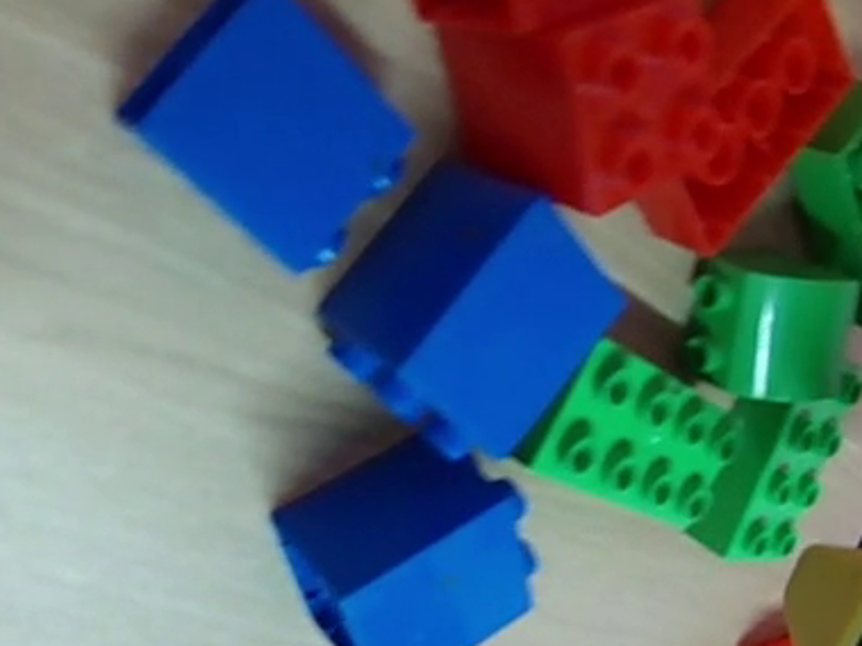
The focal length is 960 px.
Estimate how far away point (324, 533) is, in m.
0.18
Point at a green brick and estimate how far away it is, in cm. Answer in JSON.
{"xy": [854, 174], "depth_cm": 21.8}
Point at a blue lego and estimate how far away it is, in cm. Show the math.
Position in the image: (253, 105)
Opposite edges: (212, 199), (343, 51)
Size in pixels = √((343 − 212)² + (199 − 51)²) = 198 px
Physical size ≈ 3.1 cm
Distance = focal length × physical size ÷ size in pixels = 960 × 3.1 ÷ 198 = 15.0 cm
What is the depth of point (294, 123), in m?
0.15
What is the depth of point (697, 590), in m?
0.28
